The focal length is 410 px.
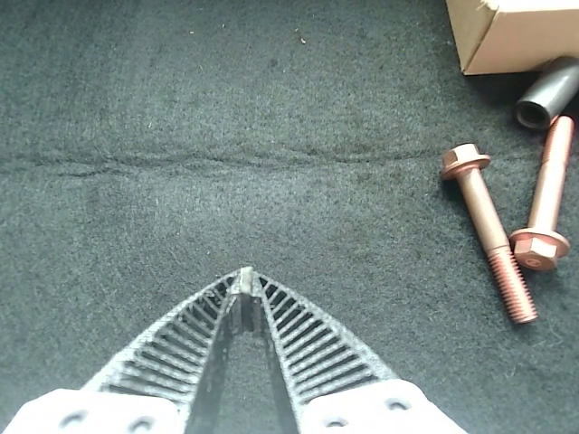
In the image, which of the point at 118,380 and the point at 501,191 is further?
the point at 501,191

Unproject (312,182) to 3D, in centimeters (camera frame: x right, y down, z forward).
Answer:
(1.4, -1.3, 18.6)

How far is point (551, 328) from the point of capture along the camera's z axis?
0.525 ft

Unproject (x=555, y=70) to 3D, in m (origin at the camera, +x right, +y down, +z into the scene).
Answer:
(0.126, -0.065, 0.190)

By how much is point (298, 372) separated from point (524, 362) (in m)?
0.111

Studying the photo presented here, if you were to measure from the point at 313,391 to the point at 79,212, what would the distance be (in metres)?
0.141

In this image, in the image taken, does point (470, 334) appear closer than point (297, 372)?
No

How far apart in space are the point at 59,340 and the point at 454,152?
17.9 cm

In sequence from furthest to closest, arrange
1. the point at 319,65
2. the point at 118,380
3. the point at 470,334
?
the point at 319,65, the point at 470,334, the point at 118,380

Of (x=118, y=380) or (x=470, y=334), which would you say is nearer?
(x=118, y=380)

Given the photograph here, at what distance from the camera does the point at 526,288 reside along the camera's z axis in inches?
6.53

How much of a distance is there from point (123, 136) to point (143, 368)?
5.33 inches

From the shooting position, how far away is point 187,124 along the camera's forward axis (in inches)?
7.84

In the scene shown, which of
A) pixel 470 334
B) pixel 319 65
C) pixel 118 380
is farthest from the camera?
pixel 319 65

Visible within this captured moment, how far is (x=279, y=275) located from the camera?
170 mm

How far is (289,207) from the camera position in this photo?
18.2 centimetres

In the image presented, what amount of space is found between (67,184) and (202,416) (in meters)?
0.139

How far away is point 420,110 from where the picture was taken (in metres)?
0.199

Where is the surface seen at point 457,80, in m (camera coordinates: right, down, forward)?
(0.087, -0.065, 0.206)

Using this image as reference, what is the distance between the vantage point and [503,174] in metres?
0.186

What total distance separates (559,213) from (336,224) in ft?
0.315

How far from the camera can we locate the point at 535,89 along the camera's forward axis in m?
0.189

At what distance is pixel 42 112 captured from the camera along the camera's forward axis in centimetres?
20.3
